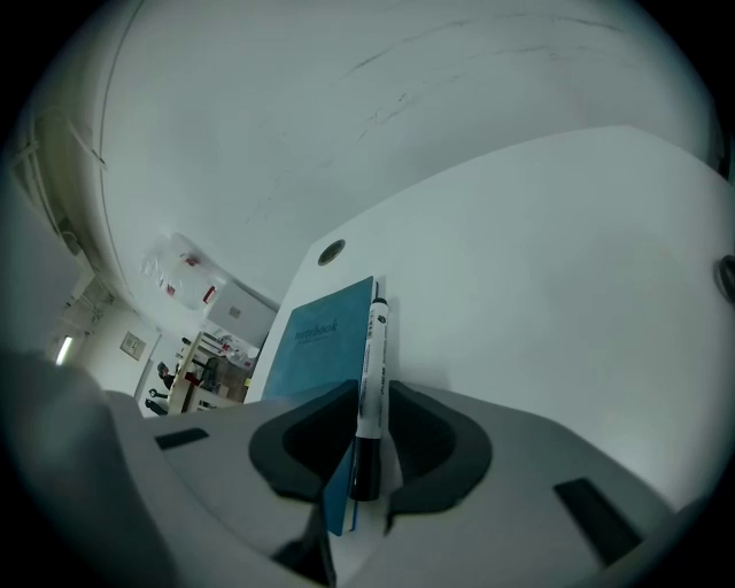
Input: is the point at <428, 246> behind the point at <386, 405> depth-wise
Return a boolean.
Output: True
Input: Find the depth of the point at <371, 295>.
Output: 6.5 inches.
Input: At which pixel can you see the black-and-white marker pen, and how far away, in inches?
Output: <371, 369>, 5.0 inches
